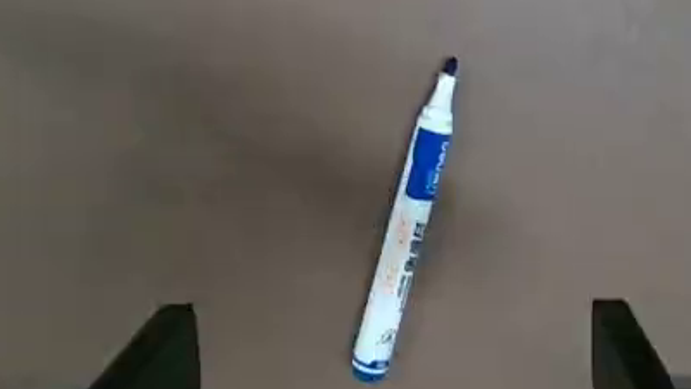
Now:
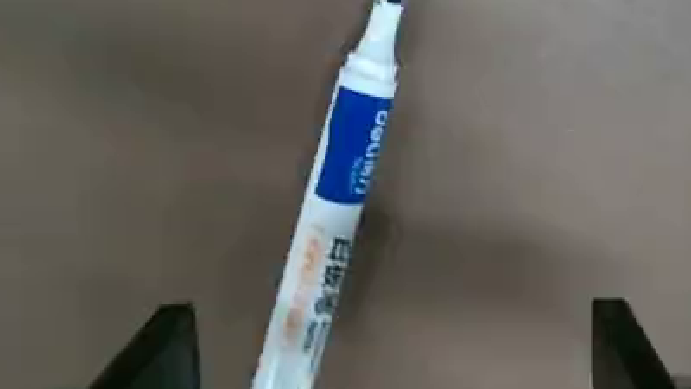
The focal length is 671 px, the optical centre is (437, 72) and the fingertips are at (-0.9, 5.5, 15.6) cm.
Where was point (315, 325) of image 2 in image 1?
[404, 278]
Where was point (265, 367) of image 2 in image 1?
[371, 306]
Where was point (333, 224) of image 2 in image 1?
[415, 213]
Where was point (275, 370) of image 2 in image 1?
[378, 308]
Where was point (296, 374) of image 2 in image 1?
[391, 310]
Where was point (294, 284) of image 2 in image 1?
[391, 250]
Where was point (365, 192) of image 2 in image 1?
[434, 193]
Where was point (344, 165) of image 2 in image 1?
[422, 176]
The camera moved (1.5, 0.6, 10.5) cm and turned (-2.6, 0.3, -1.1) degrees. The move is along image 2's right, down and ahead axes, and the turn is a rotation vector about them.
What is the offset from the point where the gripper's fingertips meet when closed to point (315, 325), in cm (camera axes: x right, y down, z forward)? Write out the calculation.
Match in image 1: (404, 278)
Lens distortion: small
Corrected for the turn = (404, 278) rotated by (2.6, -0.3, 1.1) degrees = (397, 244)
Disparity in x = 397 - 315 = 82 px
Pixels from centre = 397 - 437 = -40 px
Depth = (focal length × move right - pixels from centre × move ahead) / disparity = (671 × 1.5 - (-40) × 10.5) / 82 = (1006.5 - (-420)) / 82 = 1426.5 / 82 = 17.4 cm
Right of the camera = (x - centre x) × depth / focal length = (315 - 437) × 17.4 / 671 = -3.2 cm
Down from the camera = (y - centre y) × depth / focal length = (325 - 72) × 17.4 / 671 = 6.6 cm
Offset = (right, down, depth) - fingertips = (-3.2, 6.6, 17.4) - (-0.9, 5.5, 15.6) = (-2.3, 1.1, 1.8) cm
If I closed now, would that point be between the fingertips? no
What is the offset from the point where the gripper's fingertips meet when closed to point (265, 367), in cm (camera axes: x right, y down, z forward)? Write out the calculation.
Match in image 1: (371, 306)
Lens distortion: small
Corrected for the turn = (371, 306) rotated by (2.6, -0.3, 1.1) degrees = (364, 271)
Disparity in x = 364 - 265 = 99 px
Pixels from centre = 364 - 437 = -73 px
Depth = (focal length × move right - pixels from centre × move ahead) / disparity = (671 × 1.5 - (-73) × 10.5) / 99 = (1006.5 - (-766.5)) / 99 = 1773 / 99 = 17.9 cm
Right of the camera = (x - centre x) × depth / focal length = (265 - 437) × 17.9 / 671 = -4.6 cm
Down from the camera = (y - centre y) × depth / focal length = (367 - 72) × 17.9 / 671 = 7.9 cm
Offset = (right, down, depth) - fingertips = (-4.6, 7.9, 17.9) - (-0.9, 5.5, 15.6) = (-3.7, 2.4, 2.3) cm
If I closed now, would that point be between the fingertips? no
